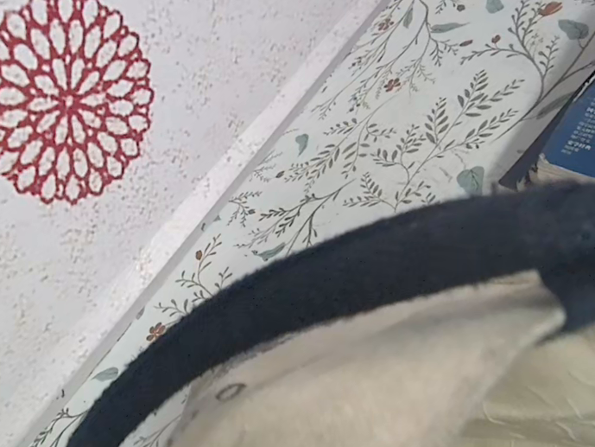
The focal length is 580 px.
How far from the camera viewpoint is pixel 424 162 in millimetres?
488

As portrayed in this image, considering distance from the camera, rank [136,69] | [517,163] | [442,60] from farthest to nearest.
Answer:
1. [442,60]
2. [136,69]
3. [517,163]

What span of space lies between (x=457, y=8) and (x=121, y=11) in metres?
0.312

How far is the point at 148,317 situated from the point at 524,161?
1.055 ft

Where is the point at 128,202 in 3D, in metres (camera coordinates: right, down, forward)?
(-0.162, -0.018, 0.527)

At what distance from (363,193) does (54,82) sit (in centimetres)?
26.8

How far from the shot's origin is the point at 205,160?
0.572 m

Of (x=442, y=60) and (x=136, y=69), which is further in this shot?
(x=442, y=60)

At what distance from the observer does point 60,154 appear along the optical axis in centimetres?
47.1

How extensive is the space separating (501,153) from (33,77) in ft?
1.182

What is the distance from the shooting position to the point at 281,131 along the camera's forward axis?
601 mm

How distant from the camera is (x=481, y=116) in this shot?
49.2cm

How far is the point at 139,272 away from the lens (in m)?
0.552

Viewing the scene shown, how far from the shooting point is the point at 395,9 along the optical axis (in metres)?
0.632

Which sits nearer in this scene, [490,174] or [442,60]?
[490,174]

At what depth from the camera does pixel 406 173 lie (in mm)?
489

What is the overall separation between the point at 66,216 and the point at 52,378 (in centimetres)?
15.1

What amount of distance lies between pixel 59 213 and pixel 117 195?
5.7cm

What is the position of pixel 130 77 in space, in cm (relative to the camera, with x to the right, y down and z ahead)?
(-15.0, -12.1, 49.7)

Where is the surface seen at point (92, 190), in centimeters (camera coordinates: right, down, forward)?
(-18.8, -2.8, 50.0)

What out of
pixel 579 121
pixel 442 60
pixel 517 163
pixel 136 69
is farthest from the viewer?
pixel 442 60

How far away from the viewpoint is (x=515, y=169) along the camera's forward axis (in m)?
0.440
